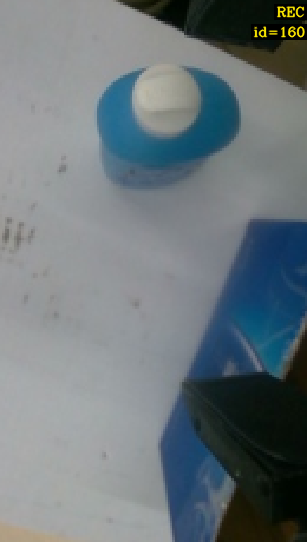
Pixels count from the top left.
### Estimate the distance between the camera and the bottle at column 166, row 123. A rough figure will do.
18 cm

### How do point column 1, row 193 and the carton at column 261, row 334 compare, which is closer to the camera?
The carton at column 261, row 334

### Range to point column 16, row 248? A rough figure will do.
37 cm

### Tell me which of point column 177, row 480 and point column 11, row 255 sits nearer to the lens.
Point column 177, row 480

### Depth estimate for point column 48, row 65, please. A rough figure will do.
35 cm

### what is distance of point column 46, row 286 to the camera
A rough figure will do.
37 cm

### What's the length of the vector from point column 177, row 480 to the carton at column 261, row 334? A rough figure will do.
14 cm

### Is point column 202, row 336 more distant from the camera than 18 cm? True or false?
True

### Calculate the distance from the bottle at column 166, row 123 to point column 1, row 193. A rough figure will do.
23 cm

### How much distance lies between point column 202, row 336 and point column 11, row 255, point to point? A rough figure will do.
20 cm

